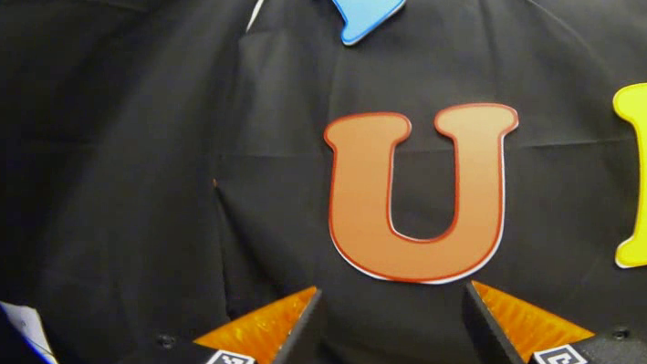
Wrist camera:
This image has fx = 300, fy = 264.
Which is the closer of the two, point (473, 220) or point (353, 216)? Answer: point (473, 220)
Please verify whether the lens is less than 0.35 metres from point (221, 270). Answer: nope
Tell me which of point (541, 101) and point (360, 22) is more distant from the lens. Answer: point (360, 22)
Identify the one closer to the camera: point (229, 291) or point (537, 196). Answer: point (537, 196)
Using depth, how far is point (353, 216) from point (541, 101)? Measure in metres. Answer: 0.323
